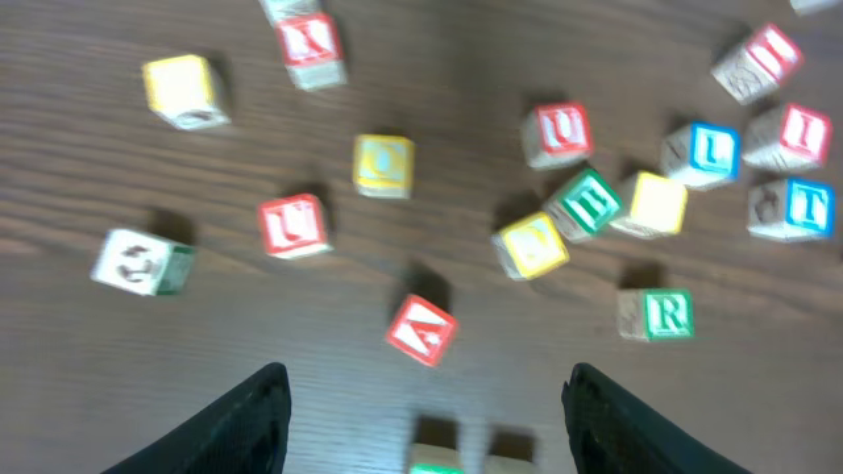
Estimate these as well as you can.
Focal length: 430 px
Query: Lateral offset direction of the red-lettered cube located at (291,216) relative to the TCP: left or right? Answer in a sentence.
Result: Relative to the gripper, the red-lettered cube located at (291,216) is on the left.
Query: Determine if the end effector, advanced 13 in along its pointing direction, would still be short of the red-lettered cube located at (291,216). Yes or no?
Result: No
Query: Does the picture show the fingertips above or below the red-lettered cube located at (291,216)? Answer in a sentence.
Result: The fingertips appear below the red-lettered cube located at (291,216) in the picture.
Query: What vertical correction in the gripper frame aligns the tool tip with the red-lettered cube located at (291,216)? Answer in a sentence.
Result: The TCP, moving up or down in the gripper's frame to center on the red-lettered cube located at (291,216), needs to go 0.9 in down.
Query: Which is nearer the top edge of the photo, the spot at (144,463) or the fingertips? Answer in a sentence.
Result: The fingertips are closer to the top edge than the spot at (144,463).
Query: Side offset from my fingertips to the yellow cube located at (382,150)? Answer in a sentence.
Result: With respect to the gripper tips, the lateral displacement of the yellow cube located at (382,150) is 0.9 in to the left.
